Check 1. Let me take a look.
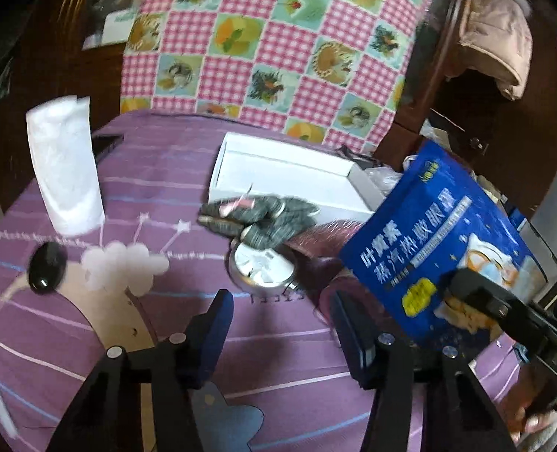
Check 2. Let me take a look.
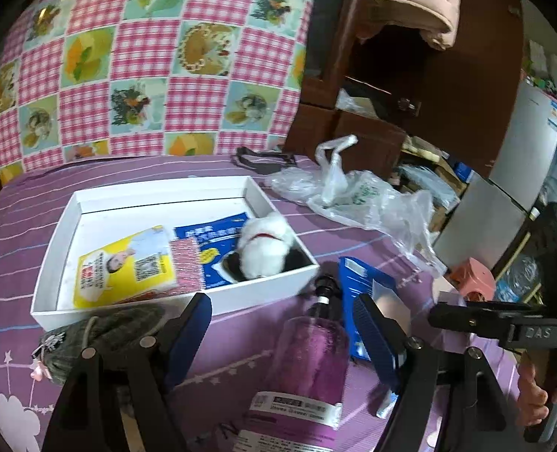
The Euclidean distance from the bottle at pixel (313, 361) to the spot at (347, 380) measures 7.3 cm.
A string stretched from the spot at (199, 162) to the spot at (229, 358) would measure 38.9 cm.
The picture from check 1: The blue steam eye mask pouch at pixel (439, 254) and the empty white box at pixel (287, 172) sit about 32.7 cm from each other.
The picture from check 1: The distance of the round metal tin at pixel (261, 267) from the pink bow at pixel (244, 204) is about 5.8 cm.
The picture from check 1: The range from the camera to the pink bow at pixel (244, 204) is 19.5 cm.
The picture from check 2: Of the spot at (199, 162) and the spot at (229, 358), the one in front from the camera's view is the spot at (229, 358).
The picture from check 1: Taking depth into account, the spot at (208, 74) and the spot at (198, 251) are 48.6 cm apart.
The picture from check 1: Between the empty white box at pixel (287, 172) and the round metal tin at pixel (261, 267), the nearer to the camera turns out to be the round metal tin.
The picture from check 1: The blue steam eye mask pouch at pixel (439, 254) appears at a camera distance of 10.7 cm.
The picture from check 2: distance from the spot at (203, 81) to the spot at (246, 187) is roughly 25.8 cm
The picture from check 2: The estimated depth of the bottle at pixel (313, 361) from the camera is 11.7 cm.
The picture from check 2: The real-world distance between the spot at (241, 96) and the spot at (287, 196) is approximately 26.2 cm.
